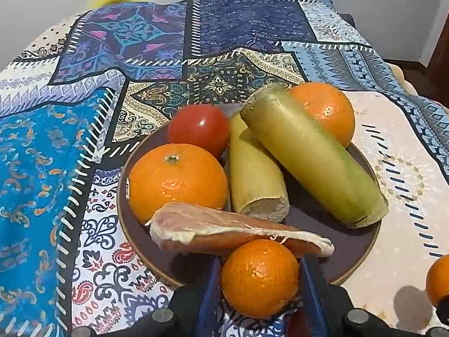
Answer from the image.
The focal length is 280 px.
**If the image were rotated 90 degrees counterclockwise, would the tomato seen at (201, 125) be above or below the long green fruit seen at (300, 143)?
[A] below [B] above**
A

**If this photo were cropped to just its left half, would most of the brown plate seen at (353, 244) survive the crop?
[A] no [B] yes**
A

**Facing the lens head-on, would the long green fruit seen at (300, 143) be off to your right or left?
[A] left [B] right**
A

